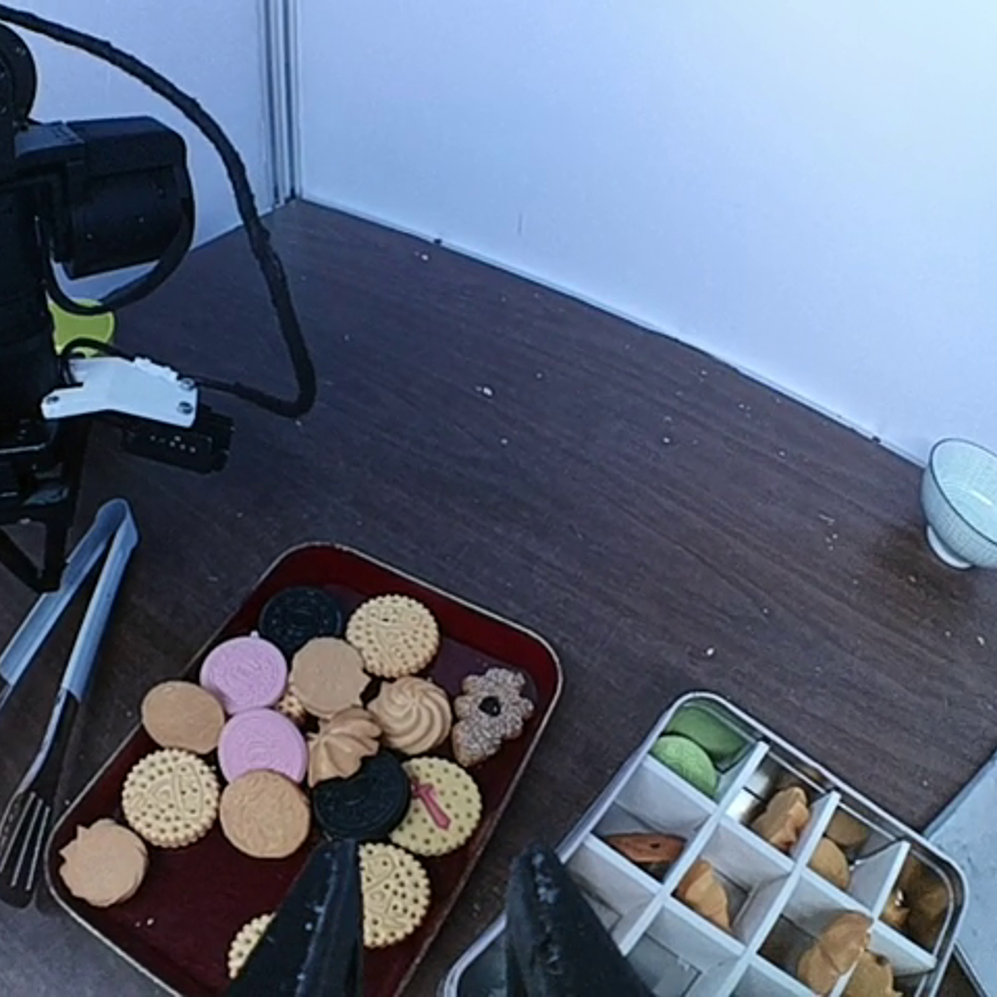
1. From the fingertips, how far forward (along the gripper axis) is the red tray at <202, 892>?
0.113 m.
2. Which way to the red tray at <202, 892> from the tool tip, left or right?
Left.
